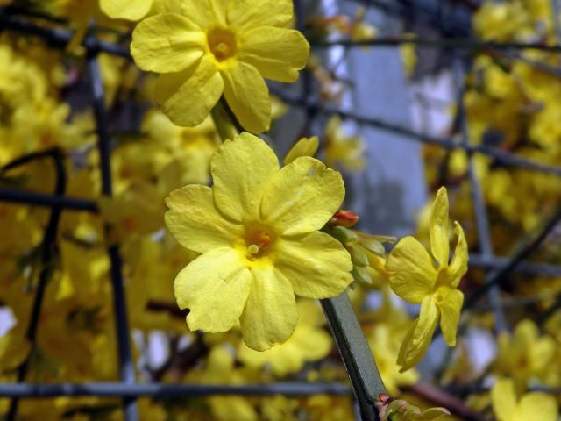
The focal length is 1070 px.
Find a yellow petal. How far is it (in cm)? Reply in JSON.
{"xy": [242, 175], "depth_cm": 13.7}
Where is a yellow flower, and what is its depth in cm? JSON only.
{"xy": [257, 242], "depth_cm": 14.2}
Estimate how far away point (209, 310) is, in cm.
13.4
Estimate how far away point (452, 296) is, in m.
0.147
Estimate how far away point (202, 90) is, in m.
0.149
